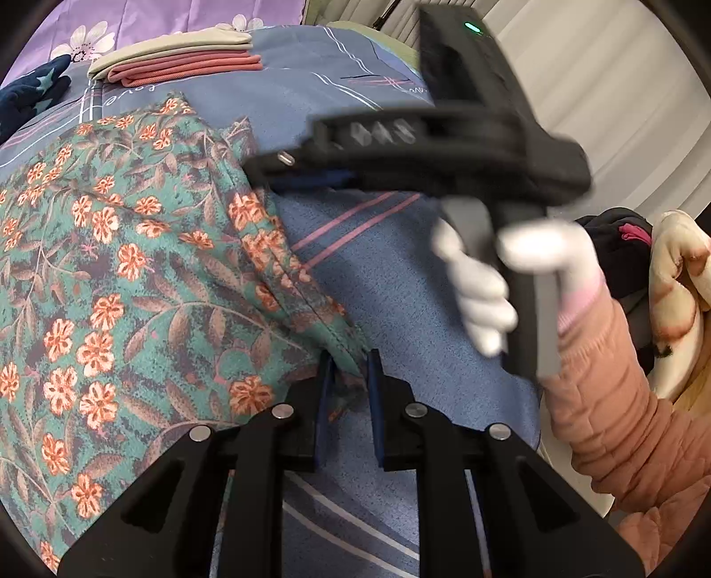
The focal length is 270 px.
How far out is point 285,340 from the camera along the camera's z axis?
0.14m

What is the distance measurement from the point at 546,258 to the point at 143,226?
21.7 centimetres

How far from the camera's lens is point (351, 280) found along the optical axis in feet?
0.60

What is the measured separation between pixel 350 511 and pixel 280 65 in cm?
69.4

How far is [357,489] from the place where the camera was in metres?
0.12

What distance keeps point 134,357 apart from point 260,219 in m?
0.10

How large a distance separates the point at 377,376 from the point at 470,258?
8.3 centimetres

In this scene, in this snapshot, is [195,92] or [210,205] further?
[195,92]

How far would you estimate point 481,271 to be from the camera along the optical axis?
0.429 feet

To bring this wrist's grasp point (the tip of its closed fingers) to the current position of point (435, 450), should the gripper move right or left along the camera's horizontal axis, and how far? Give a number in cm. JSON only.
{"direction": "right", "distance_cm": 2.1}

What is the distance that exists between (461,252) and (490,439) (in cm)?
10.2

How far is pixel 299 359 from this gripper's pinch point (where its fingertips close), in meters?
0.03

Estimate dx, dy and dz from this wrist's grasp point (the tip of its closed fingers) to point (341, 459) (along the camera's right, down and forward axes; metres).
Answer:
(-0.006, 0.051, -0.010)

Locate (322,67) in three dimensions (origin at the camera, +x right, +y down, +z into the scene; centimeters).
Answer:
(-7.1, -51.1, 46.6)

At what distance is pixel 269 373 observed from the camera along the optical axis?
0.415 ft

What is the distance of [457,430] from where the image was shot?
6.9 cm

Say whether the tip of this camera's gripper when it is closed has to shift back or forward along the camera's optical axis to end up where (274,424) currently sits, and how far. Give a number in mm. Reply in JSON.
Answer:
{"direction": "back", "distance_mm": 61}

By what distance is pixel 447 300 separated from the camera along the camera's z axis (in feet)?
0.70

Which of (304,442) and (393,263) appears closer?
(304,442)

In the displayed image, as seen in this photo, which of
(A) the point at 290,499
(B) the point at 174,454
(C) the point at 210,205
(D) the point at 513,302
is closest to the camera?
(B) the point at 174,454

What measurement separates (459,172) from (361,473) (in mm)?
151

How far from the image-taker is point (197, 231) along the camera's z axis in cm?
14.3

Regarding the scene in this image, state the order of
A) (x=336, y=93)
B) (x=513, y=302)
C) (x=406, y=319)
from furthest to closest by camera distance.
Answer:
(x=336, y=93) > (x=406, y=319) > (x=513, y=302)

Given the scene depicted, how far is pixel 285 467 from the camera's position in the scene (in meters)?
0.06

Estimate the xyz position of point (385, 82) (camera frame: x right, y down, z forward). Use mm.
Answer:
(81, -522, 531)

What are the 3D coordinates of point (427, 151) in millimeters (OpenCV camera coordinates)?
(29, -55, 95)

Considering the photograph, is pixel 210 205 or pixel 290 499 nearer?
pixel 290 499
